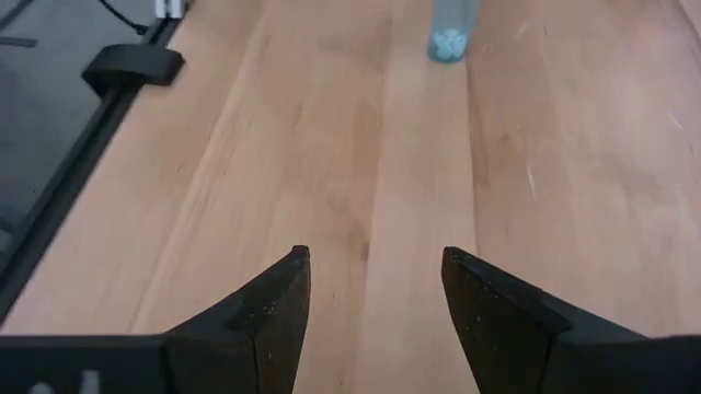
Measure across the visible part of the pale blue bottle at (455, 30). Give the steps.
Real size ~ 2.2 cm
Opposite edges: (431, 28), (470, 32)
Size in pixels = sqrt((470 - 431)**2 + (32 - 28)**2) = 39 px
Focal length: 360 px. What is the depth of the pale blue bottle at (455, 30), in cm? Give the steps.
Distance = focal length * real size / size in pixels = 360 * 2.2 / 39 = 20.3 cm
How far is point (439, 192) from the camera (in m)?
0.17
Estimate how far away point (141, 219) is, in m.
0.17
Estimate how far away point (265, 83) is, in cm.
21.0
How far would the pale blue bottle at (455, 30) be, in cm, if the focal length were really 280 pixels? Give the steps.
Distance = focal length * real size / size in pixels = 280 * 2.2 / 39 = 15.8 cm
